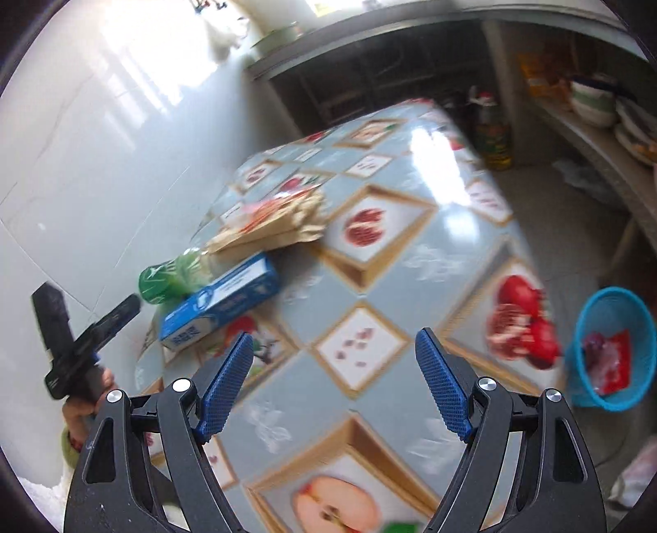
<question>Please report the distance between the lens and the box.</question>
<answer>26.6 cm</answer>
<question>Give the depth of the surface at (150,234) relative to the camera.</question>
<answer>45.3 cm</answer>
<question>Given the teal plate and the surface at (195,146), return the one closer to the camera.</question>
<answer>not in the image</answer>
<question>Is the surface at (292,389) less than 15 cm away from where the picture was taken?</question>
<answer>no</answer>
